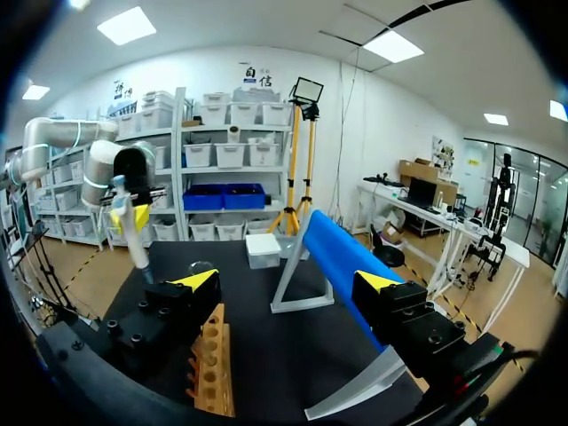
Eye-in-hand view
- I need to know which of point column 323, row 279 and point column 405, row 213 is farther from the camera.
= point column 405, row 213
- I need to know which of point column 338, row 157 and point column 429, row 201 is farther from the camera.
= point column 338, row 157
- I need to know which of point column 303, row 269 and point column 349, row 306 is farther from the camera.
= point column 303, row 269
- Please report the distance between the lens and point column 169, row 216. (in cm) Number only.
= 199
- Any idea how far point column 349, row 306 is from point column 303, row 269? (in cm) Number only.
= 42
